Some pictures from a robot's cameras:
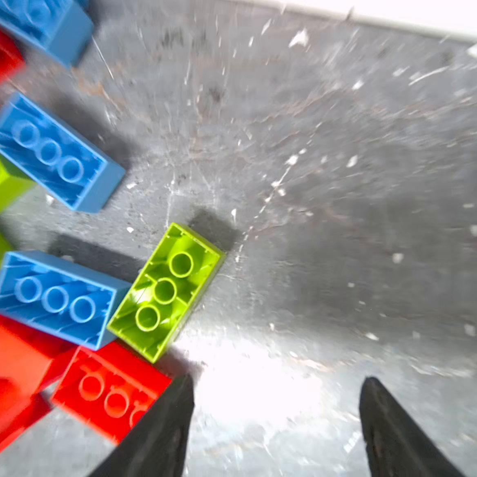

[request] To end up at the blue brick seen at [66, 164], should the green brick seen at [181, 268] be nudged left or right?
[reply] Left
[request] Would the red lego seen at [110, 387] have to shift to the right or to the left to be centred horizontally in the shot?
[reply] Right
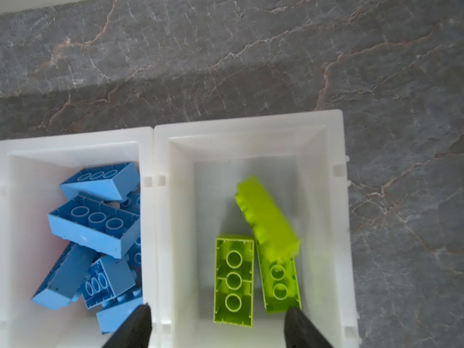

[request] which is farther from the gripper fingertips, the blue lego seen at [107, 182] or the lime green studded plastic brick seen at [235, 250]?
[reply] The blue lego
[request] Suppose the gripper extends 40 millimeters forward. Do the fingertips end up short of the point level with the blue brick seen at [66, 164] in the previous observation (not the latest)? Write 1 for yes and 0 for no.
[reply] 1
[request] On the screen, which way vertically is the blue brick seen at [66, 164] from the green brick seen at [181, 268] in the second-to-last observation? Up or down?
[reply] Up
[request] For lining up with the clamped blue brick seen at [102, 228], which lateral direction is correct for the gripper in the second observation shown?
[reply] Left
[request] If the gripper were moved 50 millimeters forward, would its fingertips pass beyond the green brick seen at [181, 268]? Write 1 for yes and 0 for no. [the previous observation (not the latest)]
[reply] 0
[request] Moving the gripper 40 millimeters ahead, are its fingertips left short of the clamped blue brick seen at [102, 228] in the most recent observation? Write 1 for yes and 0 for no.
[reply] 1
